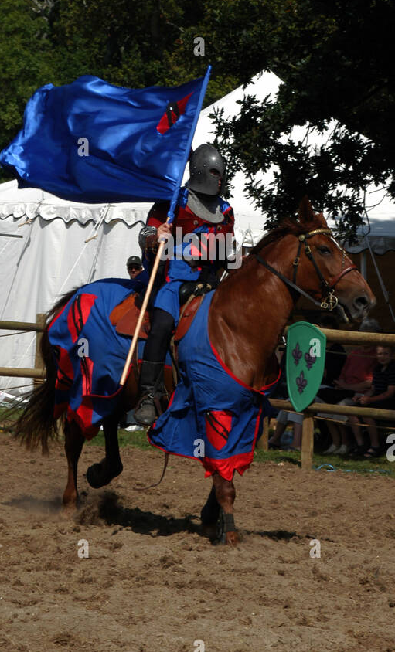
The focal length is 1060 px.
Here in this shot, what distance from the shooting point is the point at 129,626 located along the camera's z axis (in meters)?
5.01

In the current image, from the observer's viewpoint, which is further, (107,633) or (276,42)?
(276,42)

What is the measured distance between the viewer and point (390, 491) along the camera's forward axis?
30.5 feet

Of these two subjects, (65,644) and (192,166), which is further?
(192,166)

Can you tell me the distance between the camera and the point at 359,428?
11.8m

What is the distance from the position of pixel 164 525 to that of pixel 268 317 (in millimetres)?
1805

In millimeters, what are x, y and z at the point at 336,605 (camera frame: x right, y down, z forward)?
(710, 1425, 5484)

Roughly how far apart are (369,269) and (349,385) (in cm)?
332

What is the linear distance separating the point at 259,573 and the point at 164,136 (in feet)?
9.83

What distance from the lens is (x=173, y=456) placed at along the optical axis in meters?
11.0

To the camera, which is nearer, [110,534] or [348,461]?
[110,534]

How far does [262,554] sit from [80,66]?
3520 cm

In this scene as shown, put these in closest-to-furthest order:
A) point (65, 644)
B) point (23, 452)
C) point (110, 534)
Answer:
point (65, 644), point (110, 534), point (23, 452)

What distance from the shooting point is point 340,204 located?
1211cm

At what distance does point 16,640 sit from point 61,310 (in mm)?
3167

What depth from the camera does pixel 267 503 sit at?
8.55 meters

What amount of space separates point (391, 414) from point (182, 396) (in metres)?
4.24

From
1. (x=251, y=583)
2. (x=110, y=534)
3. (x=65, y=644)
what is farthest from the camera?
(x=110, y=534)

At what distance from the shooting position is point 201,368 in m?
6.45

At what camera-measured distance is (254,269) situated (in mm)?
6588

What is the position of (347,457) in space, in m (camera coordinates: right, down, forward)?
(1.63, 1.43, 11.64)

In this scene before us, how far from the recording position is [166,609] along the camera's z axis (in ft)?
17.4

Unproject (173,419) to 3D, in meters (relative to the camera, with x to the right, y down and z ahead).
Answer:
(-0.15, 0.58, 6.57)
